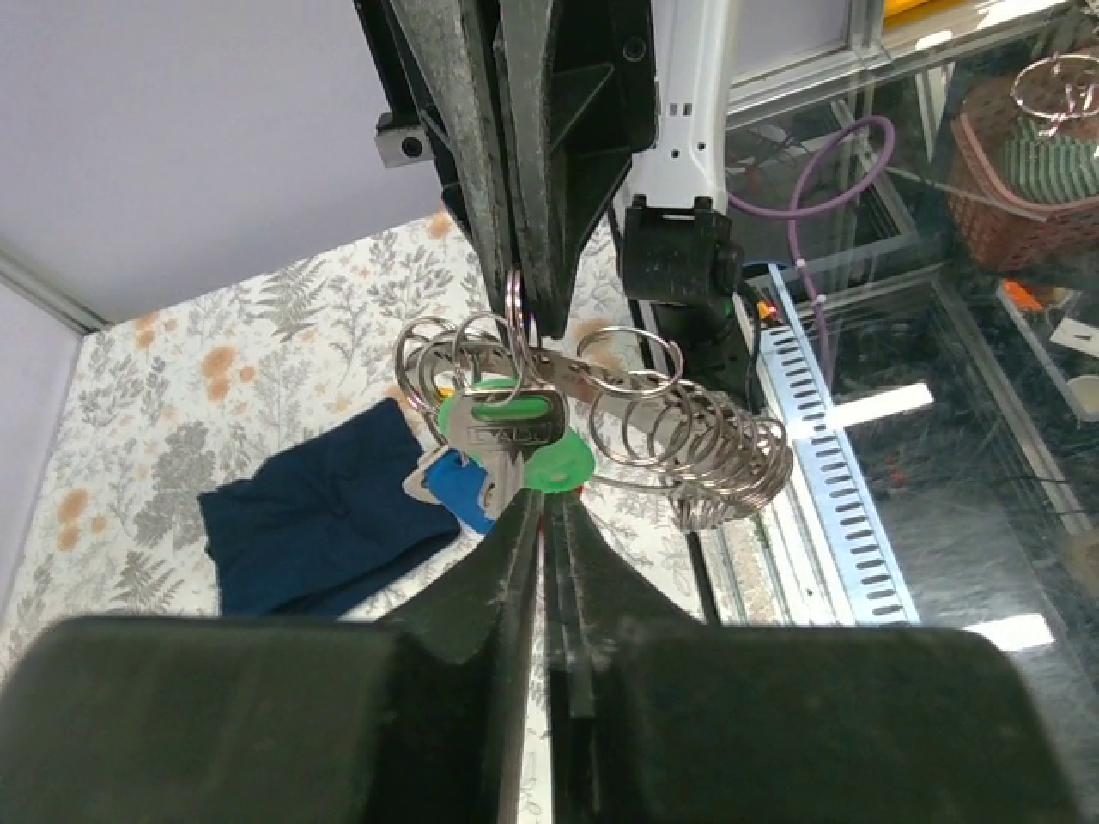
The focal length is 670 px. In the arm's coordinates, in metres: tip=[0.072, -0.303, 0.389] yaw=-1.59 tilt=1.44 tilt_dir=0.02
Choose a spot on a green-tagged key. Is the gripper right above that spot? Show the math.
Green-tagged key: at (562, 464)
Spot straight below the gripper: (536, 504)
Offset right in the picture ≈ 0.005 m
Offset up in the picture ≈ 0.010 m
Picture right, in the arm's axes = (cos(yaw), sin(yaw)) = (cos(-1.59), sin(-1.59)) = (-0.019, -1.000)
Picture up, in the arm's axes = (-sin(yaw), cos(yaw)) = (1.000, -0.019)
Move = offset right * picture right + offset up * picture up = 0.005 * (-0.019, -1.000) + 0.010 * (1.000, -0.019) = (0.010, -0.005) m
Target = tip + move = (0.072, -0.303) + (0.010, -0.005) = (0.082, -0.308) m
Distance to move = sqrt(0.010^2 + (-0.005)^2) = 0.011 m
Lined up (within 0.02 m)? 0.011 < 0.02, so yes
